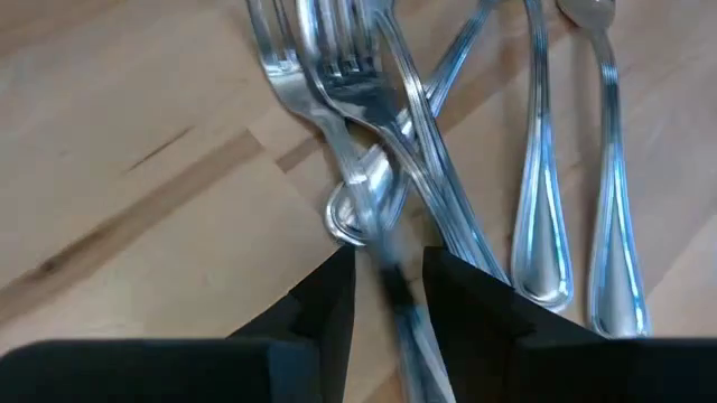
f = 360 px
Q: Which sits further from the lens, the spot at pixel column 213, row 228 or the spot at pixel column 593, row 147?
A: the spot at pixel column 593, row 147
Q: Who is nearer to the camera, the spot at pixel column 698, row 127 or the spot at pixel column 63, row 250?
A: the spot at pixel column 63, row 250
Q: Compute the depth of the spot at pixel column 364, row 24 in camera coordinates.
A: 5.0 in
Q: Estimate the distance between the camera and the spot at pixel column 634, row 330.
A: 4.6 in
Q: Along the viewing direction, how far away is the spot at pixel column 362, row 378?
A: 4.1 in
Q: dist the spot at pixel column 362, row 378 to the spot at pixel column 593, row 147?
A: 4.6 in
